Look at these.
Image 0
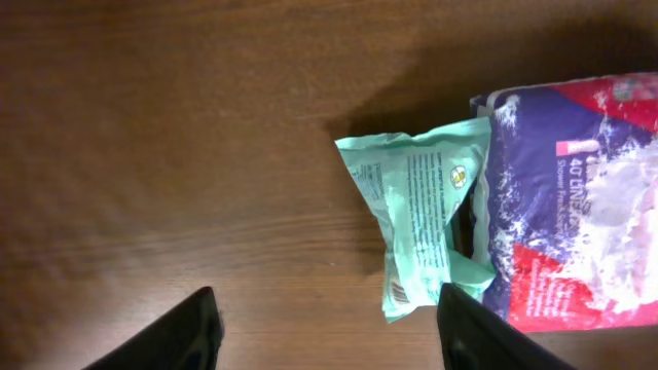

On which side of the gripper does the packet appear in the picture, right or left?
right
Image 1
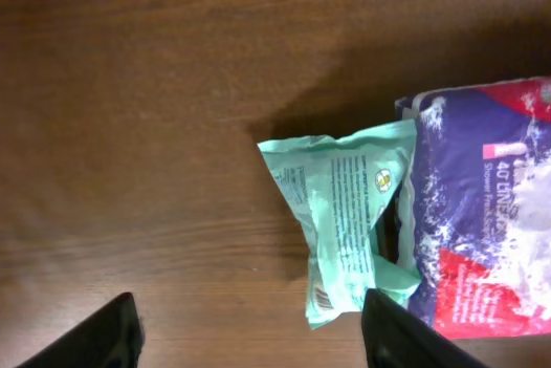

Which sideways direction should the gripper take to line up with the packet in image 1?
right
